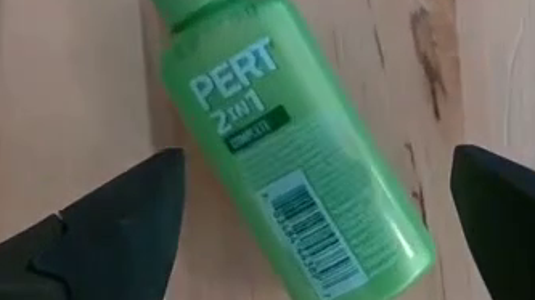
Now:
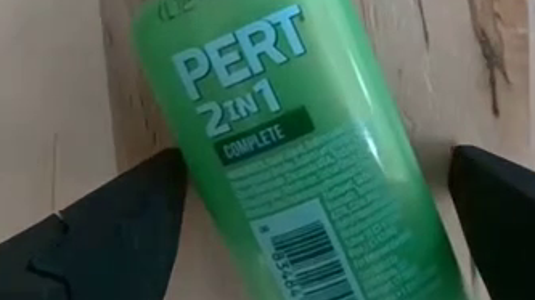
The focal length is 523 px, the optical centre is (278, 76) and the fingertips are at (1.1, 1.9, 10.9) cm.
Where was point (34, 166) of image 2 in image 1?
[89, 159]
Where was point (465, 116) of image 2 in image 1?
[413, 117]
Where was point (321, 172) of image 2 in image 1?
[299, 150]
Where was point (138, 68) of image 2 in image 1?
[166, 92]
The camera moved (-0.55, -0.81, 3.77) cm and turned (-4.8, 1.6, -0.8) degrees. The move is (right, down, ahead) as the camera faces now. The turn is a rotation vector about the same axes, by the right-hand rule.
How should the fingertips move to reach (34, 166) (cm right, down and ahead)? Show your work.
In image 1: (89, 159)
Lens distortion: small
With the camera's turn undone = (89, 159) rotated by (4.8, -1.6, 0.8) degrees = (73, 112)
Shift in y = 112 − 166 = -54 px
Pixels from centre = 112 − 76 = 36 px
Depth = (focal length × move down − pixels from centre × move ahead) ÷ shift = (523 × (-0.81) − 36 × 3.77) ÷ (-54) = (-423.63 − 135.72) ÷ (-54) = -559.35 ÷ (-54) = 10.4 cm
Right of the camera = (x − centre x) × depth ÷ focal length = (34 − 278) × 10.4 ÷ 523 = -4.9 cm
Down from the camera = (y − centre y) × depth ÷ focal length = (166 − 76) × 10.4 ÷ 523 = 1.8 cm
From the fingertips = (right, down, depth) − fingertips = (-4.9, 1.8, 10.4) − (1.1, 1.9, 10.9) = (-6.0, -0.1, -0.5) cm
Is that point where the fingertips would close? no
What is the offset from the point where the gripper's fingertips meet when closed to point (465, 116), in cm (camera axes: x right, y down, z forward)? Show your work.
In image 1: (413, 117)
Lens distortion: small
With the camera's turn undone = (413, 117) rotated by (4.8, -1.6, 0.8) degrees = (397, 75)
Shift in x = 397 − 465 = -68 px
Pixels from centre = 397 − 278 = 119 px
Depth = (focal length × move right − pixels from centre × move ahead) ÷ shift = (523 × (-0.55) − 119 × 3.77) ÷ (-68) = (-287.65 − 448.63) ÷ (-68) = -736.28 ÷ (-68) = 10.8 cm
Right of the camera = (x − centre x) × depth ÷ focal length = (465 − 278) × 10.8 ÷ 523 = 3.9 cm
Down from the camera = (y − centre y) × depth ÷ focal length = (116 − 76) × 10.8 ÷ 523 = 0.8 cm
From the fingertips = (right, down, depth) − fingertips = (3.9, 0.8, 10.8) − (1.1, 1.9, 10.9) = (2.8, -1.1, -0.1) cm
Is that point where the fingertips would close? maybe
